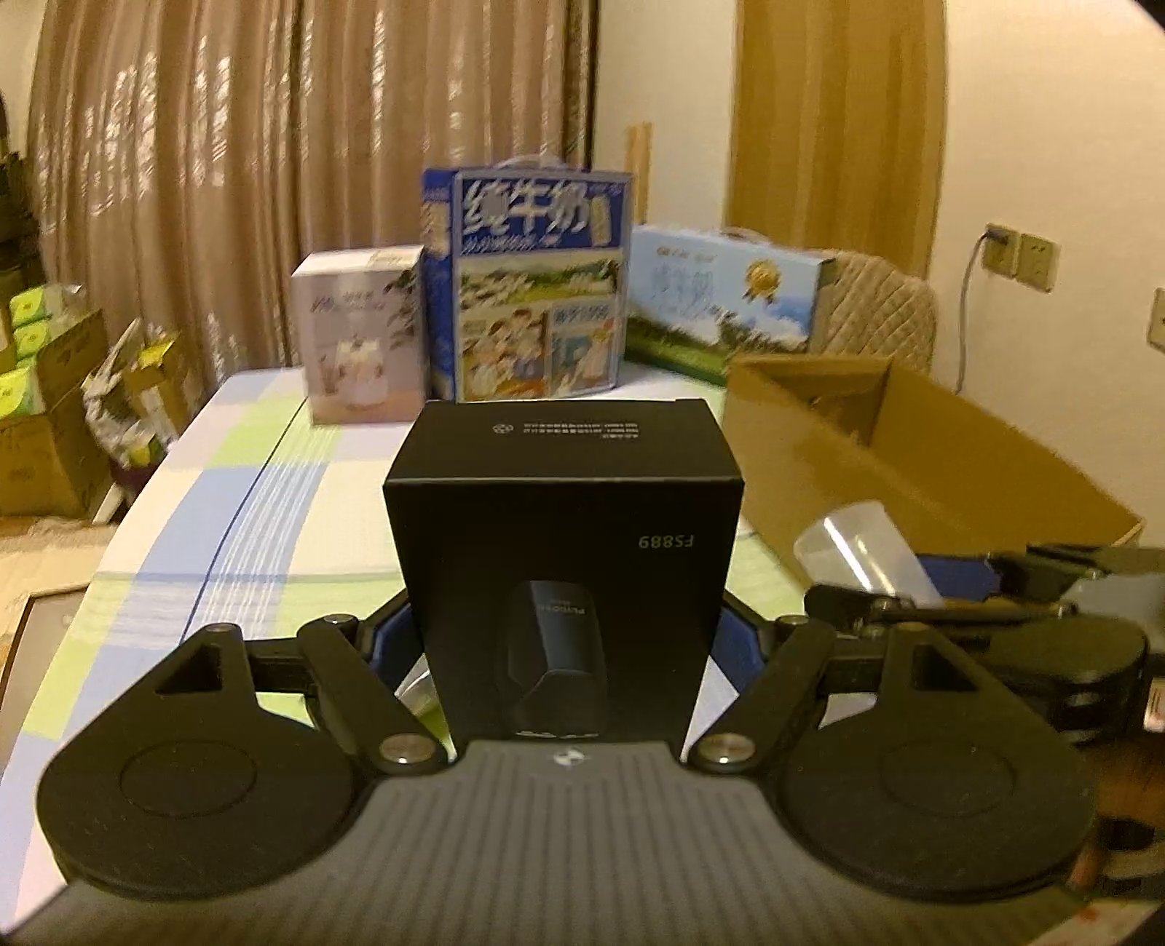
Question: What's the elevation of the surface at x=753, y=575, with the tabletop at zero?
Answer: 0.0 cm

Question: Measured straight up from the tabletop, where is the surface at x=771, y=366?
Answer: 12.5 cm

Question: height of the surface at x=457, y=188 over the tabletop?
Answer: 25.9 cm

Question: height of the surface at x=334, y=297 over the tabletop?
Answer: 15.1 cm

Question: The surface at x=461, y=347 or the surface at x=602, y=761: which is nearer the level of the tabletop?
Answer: The surface at x=461, y=347

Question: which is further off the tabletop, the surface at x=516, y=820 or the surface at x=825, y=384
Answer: The surface at x=516, y=820

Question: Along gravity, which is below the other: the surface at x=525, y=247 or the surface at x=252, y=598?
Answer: The surface at x=252, y=598

